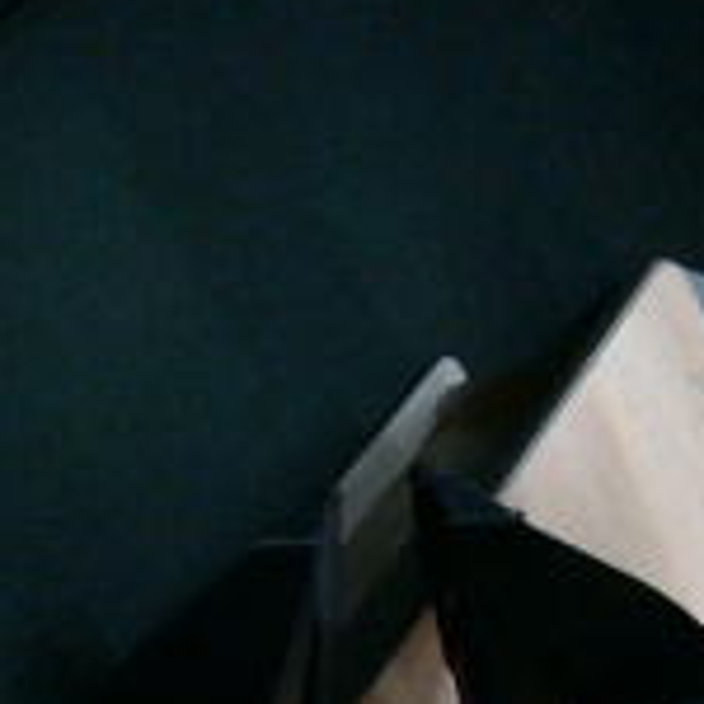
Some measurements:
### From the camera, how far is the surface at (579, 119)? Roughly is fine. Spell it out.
twenty-nine centimetres

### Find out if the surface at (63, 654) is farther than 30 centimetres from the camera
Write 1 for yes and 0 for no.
0

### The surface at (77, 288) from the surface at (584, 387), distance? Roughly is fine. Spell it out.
thirteen centimetres

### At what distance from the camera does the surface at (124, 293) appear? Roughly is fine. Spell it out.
twenty centimetres

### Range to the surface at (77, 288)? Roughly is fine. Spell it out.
nineteen centimetres

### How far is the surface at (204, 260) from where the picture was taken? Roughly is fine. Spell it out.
twenty-one centimetres

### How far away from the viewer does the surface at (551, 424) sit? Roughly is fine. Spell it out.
fifteen centimetres

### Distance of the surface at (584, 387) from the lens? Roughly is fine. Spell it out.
fifteen centimetres

